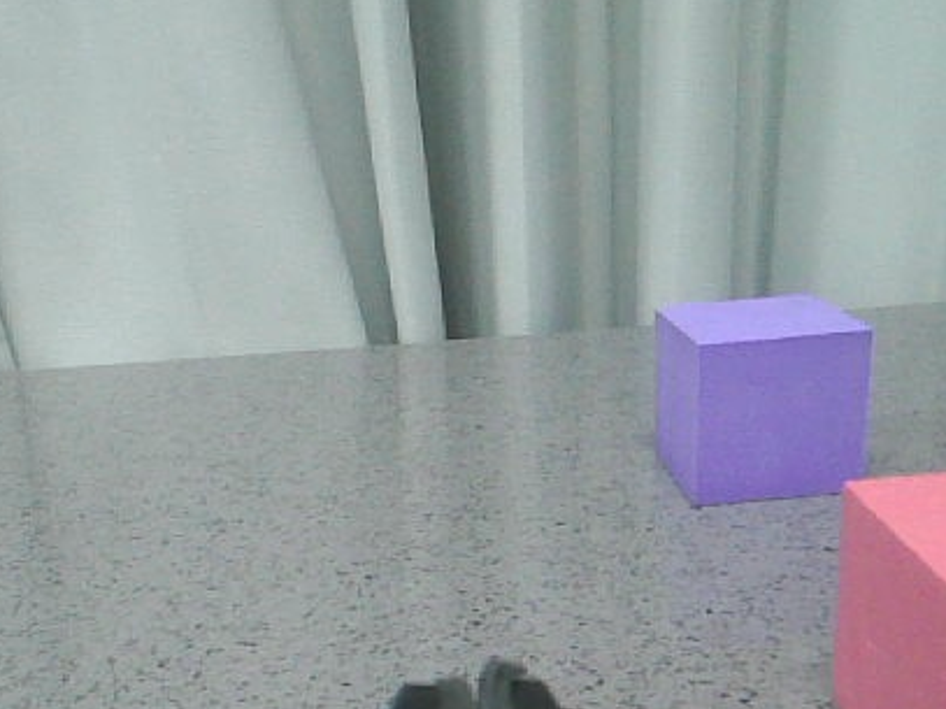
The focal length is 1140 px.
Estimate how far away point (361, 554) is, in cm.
38.6
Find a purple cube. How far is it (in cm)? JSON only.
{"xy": [763, 380], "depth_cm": 38.9}
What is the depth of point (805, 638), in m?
0.315
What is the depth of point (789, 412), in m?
0.395
